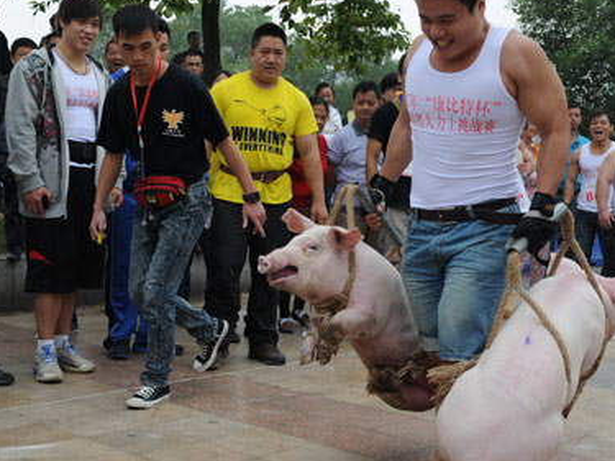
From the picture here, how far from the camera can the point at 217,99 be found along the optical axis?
6683mm

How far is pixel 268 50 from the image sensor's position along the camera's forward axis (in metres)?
6.63

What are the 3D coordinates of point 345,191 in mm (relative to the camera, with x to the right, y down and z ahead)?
(181, -189, 4367)

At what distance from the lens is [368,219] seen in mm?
4425

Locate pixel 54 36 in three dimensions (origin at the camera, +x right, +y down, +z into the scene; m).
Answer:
(-2.54, -1.94, 9.07)

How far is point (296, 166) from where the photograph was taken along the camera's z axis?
311 inches

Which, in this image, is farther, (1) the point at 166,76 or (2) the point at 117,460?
(1) the point at 166,76

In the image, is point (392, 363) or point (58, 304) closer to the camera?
point (392, 363)

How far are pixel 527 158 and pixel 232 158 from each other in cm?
409

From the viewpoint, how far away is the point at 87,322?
327 inches

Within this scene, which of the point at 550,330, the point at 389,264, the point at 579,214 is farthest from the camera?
the point at 579,214

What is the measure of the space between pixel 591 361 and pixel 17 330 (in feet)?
17.7

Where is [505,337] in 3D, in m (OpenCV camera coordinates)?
(0.77, 0.41, 3.52)

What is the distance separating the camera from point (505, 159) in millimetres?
3906

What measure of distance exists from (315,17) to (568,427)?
42.9 feet

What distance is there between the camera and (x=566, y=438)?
16.3 ft

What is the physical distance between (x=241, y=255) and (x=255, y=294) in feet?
1.47

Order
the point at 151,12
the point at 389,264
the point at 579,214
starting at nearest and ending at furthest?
1. the point at 389,264
2. the point at 151,12
3. the point at 579,214

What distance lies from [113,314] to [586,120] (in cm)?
3696

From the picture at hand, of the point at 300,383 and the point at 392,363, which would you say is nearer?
the point at 392,363

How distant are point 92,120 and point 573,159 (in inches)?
247

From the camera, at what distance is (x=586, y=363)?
3.77 metres

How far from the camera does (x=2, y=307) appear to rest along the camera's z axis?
8551 mm
